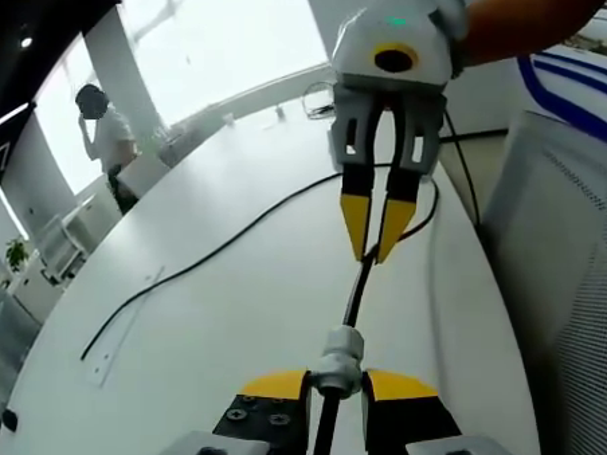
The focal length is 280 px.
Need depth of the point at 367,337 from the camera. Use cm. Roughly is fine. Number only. 27
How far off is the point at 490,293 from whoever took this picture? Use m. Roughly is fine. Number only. 0.24
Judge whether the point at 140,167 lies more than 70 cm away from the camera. yes
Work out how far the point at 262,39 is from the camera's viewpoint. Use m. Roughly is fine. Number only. 2.10
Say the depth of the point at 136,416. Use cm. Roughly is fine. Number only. 27
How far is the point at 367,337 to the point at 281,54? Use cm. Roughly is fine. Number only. 251
